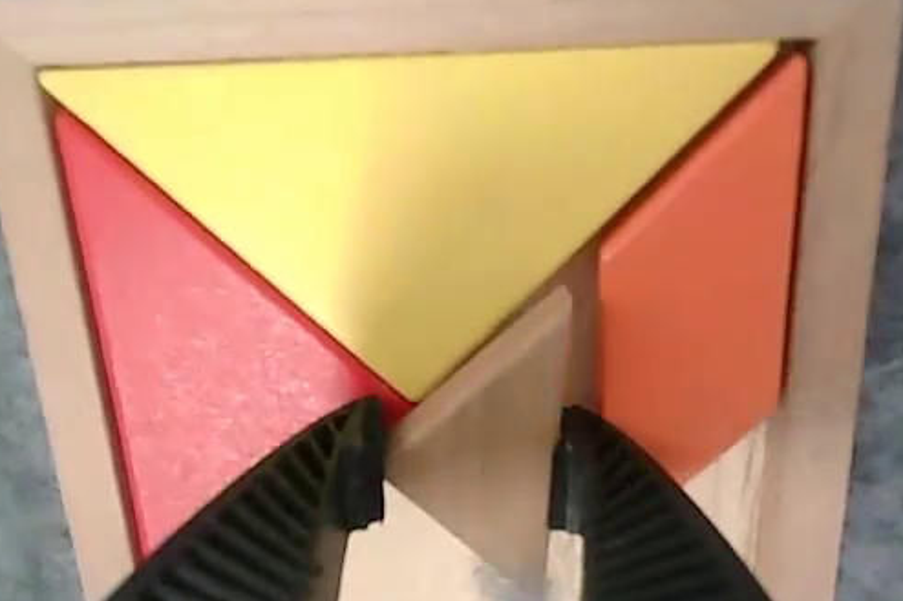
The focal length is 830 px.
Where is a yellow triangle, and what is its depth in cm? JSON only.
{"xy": [404, 194], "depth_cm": 11.5}
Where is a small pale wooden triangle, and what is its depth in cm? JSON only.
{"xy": [474, 446], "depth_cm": 11.9}
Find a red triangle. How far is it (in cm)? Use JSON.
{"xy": [222, 371], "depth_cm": 12.9}
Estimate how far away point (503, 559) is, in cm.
12.6
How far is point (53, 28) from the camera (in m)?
0.111
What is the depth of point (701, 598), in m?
0.088
